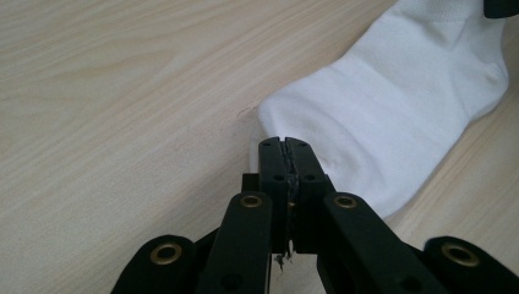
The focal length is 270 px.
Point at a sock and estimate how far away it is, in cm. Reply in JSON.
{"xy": [381, 110], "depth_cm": 15.0}
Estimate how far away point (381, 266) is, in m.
0.050
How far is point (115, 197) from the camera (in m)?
0.124
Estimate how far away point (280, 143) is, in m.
0.100
